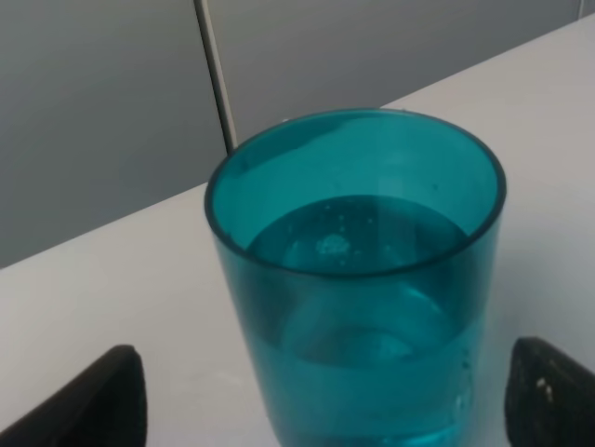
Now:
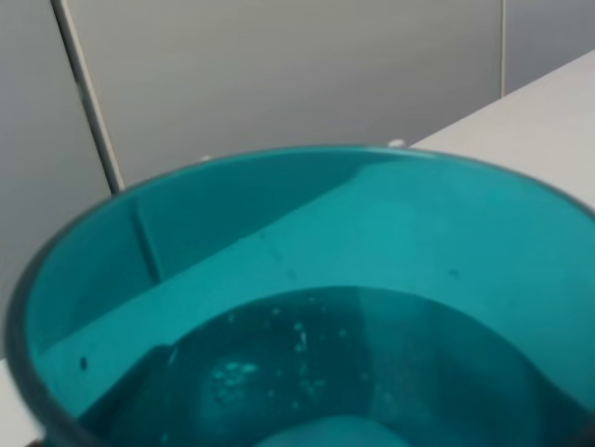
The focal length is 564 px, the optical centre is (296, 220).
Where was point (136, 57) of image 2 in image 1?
out of view
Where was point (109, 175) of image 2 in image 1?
[212, 65]
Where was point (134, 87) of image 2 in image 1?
out of view
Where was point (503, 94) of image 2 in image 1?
[583, 13]
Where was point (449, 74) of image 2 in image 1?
out of view
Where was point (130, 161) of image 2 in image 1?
[230, 54]
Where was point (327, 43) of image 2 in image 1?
out of view
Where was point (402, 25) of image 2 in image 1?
out of view
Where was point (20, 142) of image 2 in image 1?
[145, 30]
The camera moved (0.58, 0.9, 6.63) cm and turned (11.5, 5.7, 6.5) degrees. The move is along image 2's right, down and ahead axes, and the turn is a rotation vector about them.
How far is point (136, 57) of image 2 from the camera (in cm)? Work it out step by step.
In image 1: out of view, so can't triangulate
Depth by eye ≈ 33.9 cm
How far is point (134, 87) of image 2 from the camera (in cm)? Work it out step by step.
In image 1: out of view, so can't triangulate
Depth by eye ≈ 34.6 cm
